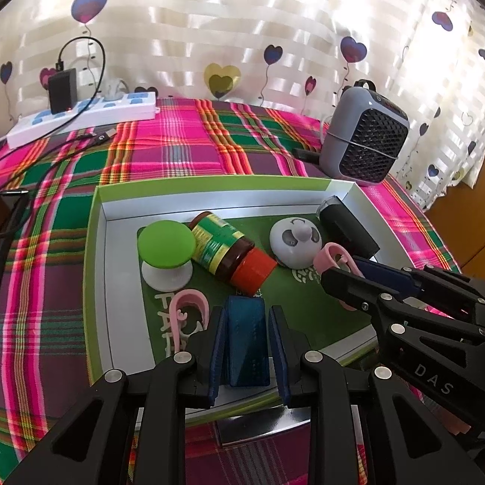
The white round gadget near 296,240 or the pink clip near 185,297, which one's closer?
The pink clip.
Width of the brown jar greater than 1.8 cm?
Yes.
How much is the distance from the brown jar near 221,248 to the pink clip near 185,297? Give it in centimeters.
About 3.4 cm.
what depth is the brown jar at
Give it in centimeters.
About 13.0 cm.
